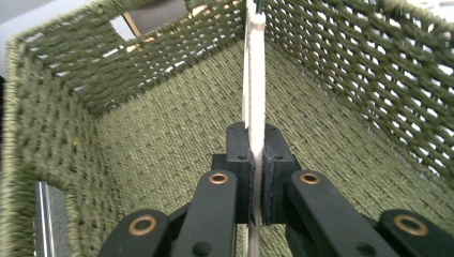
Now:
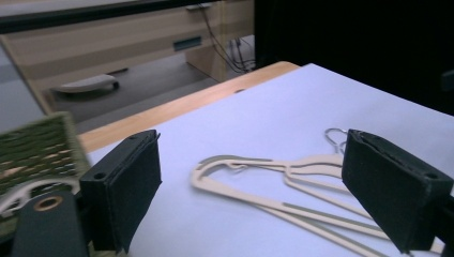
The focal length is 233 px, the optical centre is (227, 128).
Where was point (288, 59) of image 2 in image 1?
out of view
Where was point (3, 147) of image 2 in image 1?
out of view
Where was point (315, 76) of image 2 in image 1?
out of view
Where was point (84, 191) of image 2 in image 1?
on the gripper
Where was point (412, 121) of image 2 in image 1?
out of view
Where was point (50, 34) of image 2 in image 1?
out of view
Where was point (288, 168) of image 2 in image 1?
out of view
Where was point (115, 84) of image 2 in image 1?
out of view
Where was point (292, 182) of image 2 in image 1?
out of view
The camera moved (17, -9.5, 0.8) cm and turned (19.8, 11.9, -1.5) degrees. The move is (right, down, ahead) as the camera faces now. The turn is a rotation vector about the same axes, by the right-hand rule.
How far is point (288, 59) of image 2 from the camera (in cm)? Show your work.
Same point in image 1: out of view, so can't triangulate
Estimated depth ~ 150.4 cm
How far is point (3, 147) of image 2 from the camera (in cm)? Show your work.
Same point in image 1: out of view, so can't triangulate
Estimated depth ~ 26.7 cm
